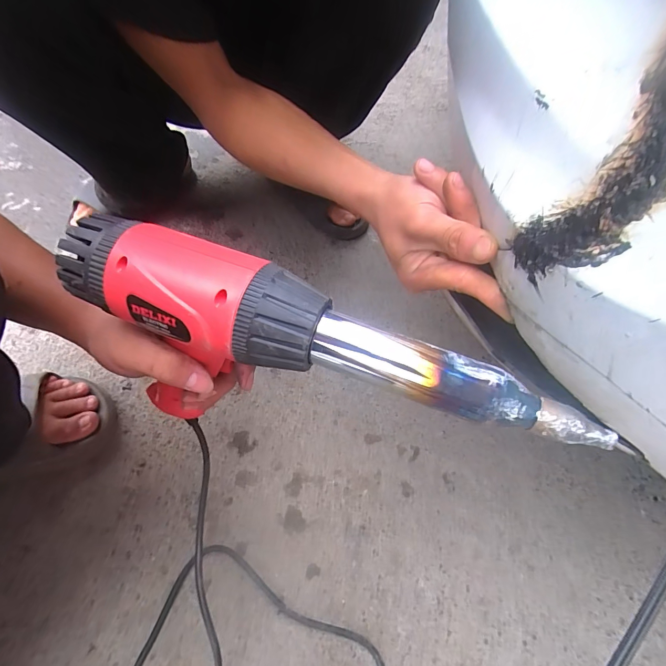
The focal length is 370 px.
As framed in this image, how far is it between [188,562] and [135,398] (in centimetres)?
21.2

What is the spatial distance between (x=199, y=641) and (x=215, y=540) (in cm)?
8.8

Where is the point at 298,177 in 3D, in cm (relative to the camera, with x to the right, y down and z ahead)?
(-3.3, -14.5, 34.5)

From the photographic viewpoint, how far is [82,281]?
0.681ft

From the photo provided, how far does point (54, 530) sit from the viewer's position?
409 millimetres

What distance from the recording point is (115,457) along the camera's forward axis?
449 mm

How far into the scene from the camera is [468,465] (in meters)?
0.471

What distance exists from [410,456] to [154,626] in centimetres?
32.6

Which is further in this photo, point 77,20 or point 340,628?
point 340,628

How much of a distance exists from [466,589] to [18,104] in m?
0.651

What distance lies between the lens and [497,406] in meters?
0.178

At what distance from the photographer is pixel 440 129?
70.3cm

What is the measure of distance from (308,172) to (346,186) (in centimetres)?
4.9

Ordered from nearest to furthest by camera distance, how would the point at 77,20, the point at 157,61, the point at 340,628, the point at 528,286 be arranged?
the point at 528,286, the point at 77,20, the point at 157,61, the point at 340,628

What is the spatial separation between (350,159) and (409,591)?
0.442m

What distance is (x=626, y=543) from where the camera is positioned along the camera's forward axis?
17.01 inches

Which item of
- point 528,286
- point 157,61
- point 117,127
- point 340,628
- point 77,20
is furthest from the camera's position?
point 117,127

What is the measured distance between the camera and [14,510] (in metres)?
0.414

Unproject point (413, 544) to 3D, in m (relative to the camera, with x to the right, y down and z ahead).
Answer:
(0.093, 0.244, 0.426)

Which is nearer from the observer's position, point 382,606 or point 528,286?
point 528,286

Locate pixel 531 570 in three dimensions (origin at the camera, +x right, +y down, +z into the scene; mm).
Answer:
(222, 267, 416)

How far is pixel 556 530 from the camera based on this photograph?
436 millimetres
